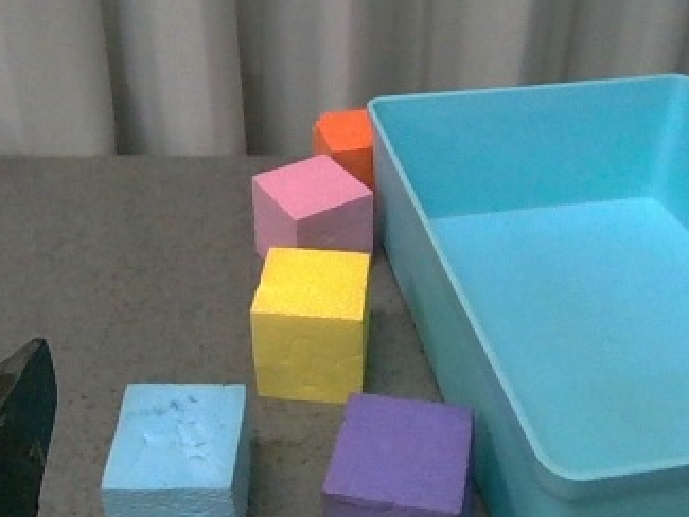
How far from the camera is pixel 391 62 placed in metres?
0.708

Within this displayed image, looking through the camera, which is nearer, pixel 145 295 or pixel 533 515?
pixel 533 515

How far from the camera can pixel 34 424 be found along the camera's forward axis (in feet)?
0.310

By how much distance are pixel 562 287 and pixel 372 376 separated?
15.1cm

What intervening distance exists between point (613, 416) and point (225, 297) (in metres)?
0.245

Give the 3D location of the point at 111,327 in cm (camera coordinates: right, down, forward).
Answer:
(-14.6, 4.3, 53.1)

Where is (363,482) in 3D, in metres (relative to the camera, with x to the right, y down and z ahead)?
(0.008, 0.092, 0.362)

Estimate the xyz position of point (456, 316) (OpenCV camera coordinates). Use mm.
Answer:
(54, 27, 413)

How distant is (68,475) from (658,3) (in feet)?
1.760

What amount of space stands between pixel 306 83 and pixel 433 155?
0.165m

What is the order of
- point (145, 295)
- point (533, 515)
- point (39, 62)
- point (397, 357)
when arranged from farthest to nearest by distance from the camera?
point (39, 62)
point (145, 295)
point (397, 357)
point (533, 515)

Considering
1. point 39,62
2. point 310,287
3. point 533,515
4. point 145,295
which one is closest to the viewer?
point 533,515

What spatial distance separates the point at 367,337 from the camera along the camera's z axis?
1.636 feet

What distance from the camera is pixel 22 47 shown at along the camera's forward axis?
2.079 feet

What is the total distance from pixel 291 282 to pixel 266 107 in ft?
1.003

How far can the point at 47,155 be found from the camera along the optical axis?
2.311 feet

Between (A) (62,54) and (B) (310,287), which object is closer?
(B) (310,287)

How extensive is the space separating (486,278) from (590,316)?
2.79 inches

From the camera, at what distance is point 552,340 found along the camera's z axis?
52.1cm

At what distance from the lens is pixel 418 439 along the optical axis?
0.378 m

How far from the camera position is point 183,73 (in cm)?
67.1

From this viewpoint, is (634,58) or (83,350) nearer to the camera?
(83,350)

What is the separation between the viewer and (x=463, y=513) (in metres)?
0.356
